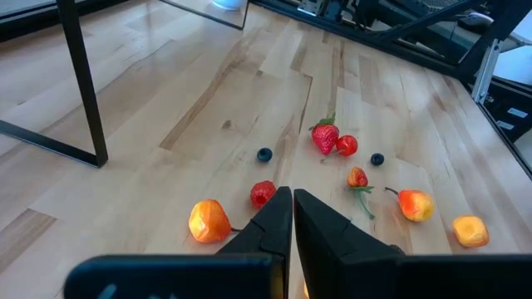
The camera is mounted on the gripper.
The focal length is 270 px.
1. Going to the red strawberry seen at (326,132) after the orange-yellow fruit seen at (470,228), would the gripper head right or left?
Left.
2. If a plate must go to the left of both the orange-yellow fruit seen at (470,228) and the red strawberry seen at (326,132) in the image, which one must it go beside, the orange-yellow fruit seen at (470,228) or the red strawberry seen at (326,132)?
The red strawberry.
